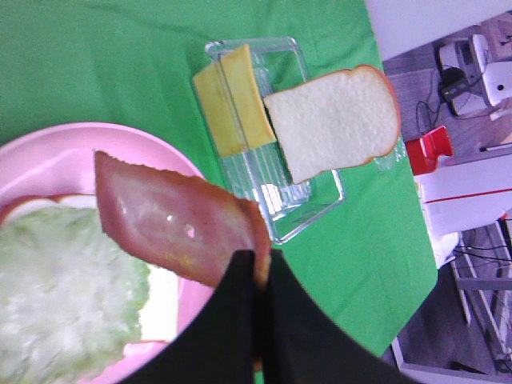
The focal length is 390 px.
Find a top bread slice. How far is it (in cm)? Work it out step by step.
Pixel: (334, 122)
Edge pixels: (279, 142), (396, 101)
Apparent size = √((396 − 279)² + (142 − 101)²) = 124 px
Physical size ≈ 13.1 cm
Depth = focal length × physical size ÷ apparent size = 390 × 13.1 ÷ 124 = 41.2 cm
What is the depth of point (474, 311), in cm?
271.1
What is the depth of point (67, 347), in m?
0.240
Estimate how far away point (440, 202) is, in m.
1.748
